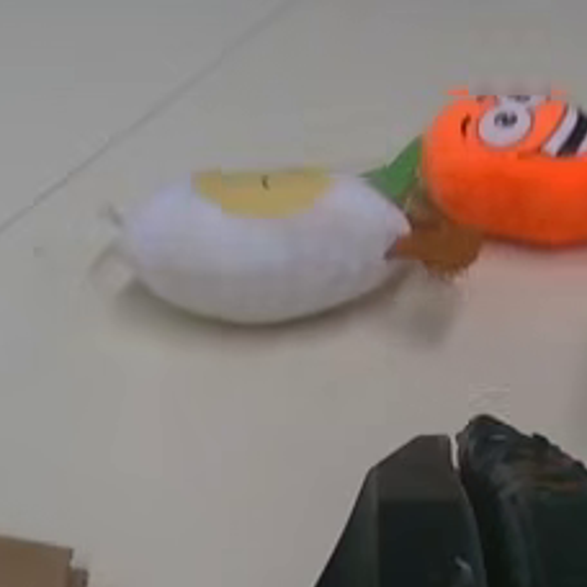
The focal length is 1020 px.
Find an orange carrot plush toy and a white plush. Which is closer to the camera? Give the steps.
Orange carrot plush toy: pixel (516, 166), depth: about 37.3 cm
White plush: pixel (240, 269), depth: about 32.7 cm
Depths: 32.7 < 37.3
Closer: white plush
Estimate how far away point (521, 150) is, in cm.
37.2
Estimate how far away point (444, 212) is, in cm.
39.4
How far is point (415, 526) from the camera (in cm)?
7.3
